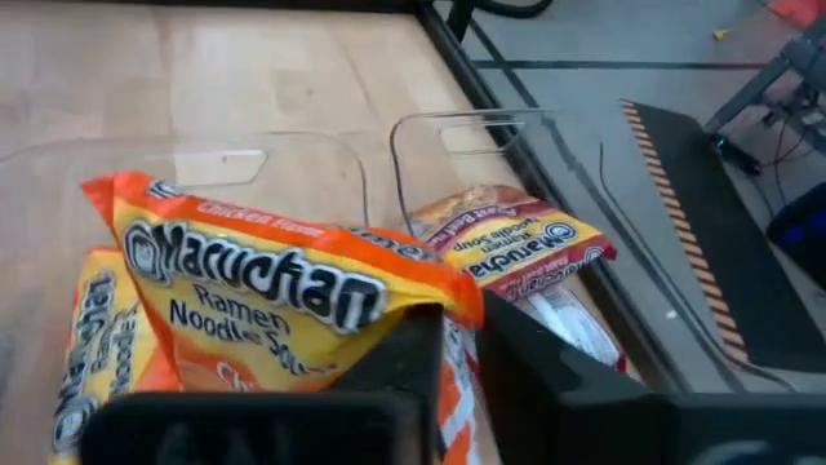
Q1. Estimate the sideways and vertical offset of the orange Maruchan packet at column 258, row 291 from the gripper's line of sight. In centimetres, please. A rough figure will do.
A1. 5 cm to the left / 1 cm up

